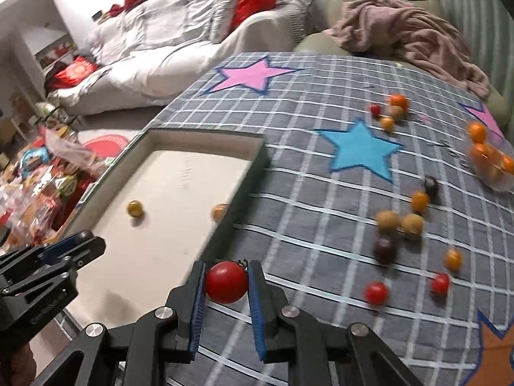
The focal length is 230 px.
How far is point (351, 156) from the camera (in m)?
0.256
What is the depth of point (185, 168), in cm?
31.3
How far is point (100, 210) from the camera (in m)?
0.306
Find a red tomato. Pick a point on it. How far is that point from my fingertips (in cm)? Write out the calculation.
Where the fingertips would meet: pixel (227, 274), depth ≈ 12.9 cm
Red tomato: pixel (227, 282), depth ≈ 10.4 cm
Ahead = object depth - fingertip depth = 10.4 - 12.9 = -2.5 cm
Right of the fingertips ≈ 0.0 cm
Down from the fingertips ≈ -0.3 cm
Straight-line distance = sqrt(ahead^2 + right^2 + down^2) = sqrt((-2.5)^2 + 0.0^2 + (-0.3)^2) = 2.5 cm
